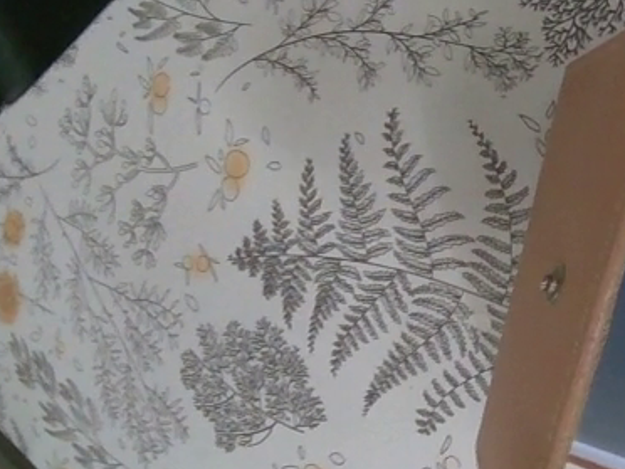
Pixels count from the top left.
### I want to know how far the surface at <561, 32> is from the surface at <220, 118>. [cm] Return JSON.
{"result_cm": 13.6}

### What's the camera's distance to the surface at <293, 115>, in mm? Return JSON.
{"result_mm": 244}

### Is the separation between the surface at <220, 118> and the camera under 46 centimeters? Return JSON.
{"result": true}

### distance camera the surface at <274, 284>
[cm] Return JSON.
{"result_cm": 24.9}

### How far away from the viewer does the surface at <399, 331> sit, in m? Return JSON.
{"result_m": 0.214}

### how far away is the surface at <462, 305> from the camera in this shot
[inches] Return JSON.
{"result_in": 7.9}

